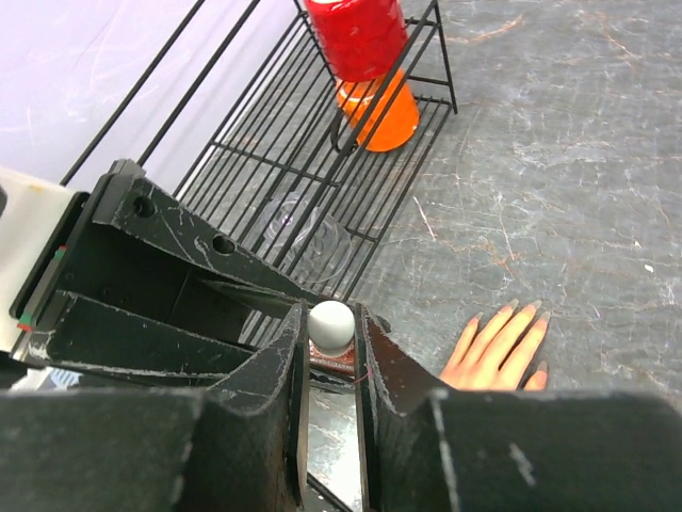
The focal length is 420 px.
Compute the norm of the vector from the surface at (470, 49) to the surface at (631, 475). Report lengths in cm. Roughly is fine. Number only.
65
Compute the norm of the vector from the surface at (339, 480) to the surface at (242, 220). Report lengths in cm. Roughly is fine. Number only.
36
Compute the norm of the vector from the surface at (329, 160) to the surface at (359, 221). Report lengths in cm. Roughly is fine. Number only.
12
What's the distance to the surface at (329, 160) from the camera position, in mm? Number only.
588
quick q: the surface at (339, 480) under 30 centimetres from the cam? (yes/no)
No.
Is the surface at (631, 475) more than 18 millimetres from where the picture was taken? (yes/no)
Yes.
